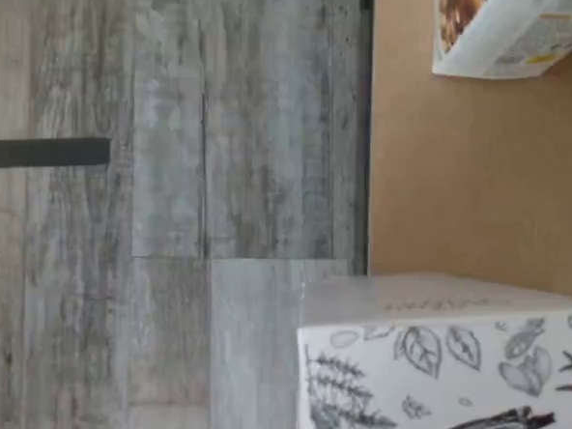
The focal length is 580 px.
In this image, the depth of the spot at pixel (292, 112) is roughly 40 centimetres.
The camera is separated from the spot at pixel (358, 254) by 39 centimetres.
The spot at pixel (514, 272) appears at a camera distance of 31 centimetres.
